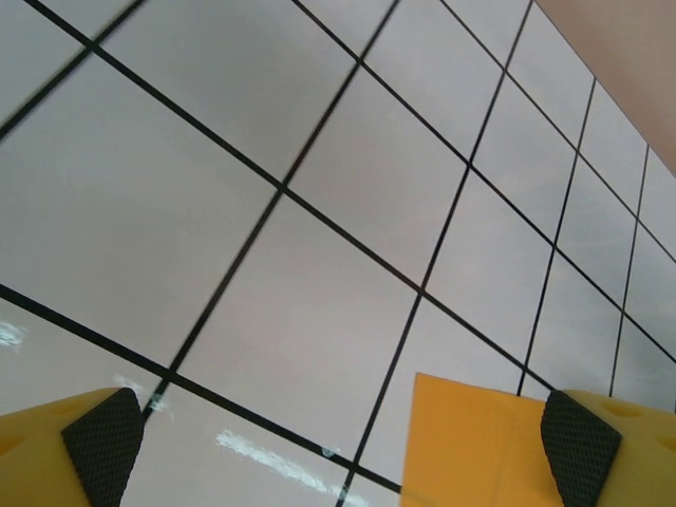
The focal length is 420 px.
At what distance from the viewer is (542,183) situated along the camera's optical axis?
32.2 cm

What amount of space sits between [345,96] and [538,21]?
9.29 inches

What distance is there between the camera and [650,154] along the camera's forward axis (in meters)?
0.428

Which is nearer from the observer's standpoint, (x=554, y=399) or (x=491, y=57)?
(x=554, y=399)

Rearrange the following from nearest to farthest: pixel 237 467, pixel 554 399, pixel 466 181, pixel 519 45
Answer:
pixel 554 399 → pixel 237 467 → pixel 466 181 → pixel 519 45

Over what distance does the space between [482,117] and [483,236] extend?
0.088m

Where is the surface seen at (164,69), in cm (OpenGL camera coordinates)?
(-7.8, 8.5, -18.9)

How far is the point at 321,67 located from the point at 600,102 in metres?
0.306

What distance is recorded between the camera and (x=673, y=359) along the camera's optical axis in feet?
1.251

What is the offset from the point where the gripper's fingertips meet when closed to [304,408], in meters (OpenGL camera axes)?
(-0.016, -0.037, -0.102)

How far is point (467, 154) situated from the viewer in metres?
0.284

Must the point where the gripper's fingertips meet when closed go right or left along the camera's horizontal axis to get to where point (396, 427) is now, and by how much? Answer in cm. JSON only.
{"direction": "right", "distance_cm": 3.0}

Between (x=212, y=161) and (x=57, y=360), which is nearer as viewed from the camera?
(x=57, y=360)

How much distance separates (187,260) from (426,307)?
135 mm

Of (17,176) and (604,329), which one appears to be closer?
(17,176)

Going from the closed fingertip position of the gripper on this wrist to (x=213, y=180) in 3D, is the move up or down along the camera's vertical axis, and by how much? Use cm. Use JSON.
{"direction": "up", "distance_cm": 6.9}

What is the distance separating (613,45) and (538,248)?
0.231 meters

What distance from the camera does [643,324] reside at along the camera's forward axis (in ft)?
1.195

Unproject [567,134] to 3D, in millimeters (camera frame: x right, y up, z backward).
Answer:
(197, 103, -353)

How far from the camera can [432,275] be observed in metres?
0.249

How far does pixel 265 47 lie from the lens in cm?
21.8

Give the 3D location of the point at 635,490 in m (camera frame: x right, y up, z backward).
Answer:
(0.048, -0.037, -0.066)

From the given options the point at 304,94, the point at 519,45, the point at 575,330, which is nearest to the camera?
the point at 304,94

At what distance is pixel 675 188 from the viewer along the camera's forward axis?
0.443 m

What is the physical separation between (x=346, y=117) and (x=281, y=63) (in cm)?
4.5

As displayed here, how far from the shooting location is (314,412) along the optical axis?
0.198 meters

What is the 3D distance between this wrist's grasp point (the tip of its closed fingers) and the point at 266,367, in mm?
103
